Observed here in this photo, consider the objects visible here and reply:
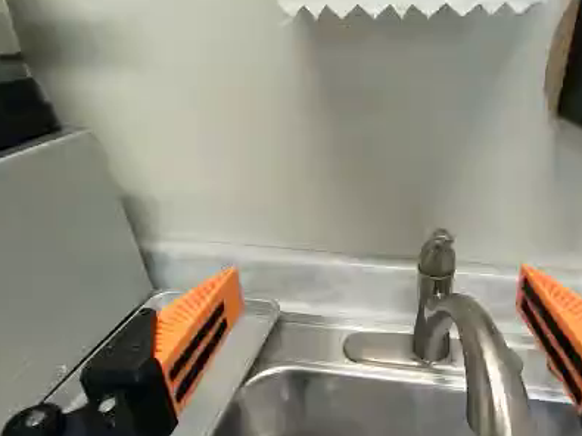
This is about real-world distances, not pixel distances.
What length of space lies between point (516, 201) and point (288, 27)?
15.62 inches

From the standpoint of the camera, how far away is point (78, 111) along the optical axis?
25.24 inches

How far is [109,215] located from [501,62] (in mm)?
586

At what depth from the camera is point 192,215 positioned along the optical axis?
2.198 ft

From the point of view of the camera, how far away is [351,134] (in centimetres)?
49.6

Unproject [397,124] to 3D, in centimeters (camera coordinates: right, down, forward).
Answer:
(14.5, -12.9, 46.5)

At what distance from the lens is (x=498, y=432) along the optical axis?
23.8 centimetres

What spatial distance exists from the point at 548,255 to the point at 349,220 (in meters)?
0.316

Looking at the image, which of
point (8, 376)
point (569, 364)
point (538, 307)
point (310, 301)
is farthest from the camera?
point (310, 301)

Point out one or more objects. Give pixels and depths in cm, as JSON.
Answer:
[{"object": "faucet", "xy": [479, 370], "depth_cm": 26.3}]

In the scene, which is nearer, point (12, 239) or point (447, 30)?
point (447, 30)

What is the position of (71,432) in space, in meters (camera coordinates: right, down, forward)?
(-0.063, 0.063, 0.125)

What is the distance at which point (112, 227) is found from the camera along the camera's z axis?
0.602 m

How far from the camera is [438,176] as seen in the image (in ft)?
1.567

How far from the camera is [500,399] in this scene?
24.5cm

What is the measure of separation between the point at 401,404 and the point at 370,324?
12.5 centimetres

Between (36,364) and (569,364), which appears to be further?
(36,364)

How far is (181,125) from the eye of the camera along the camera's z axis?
589mm
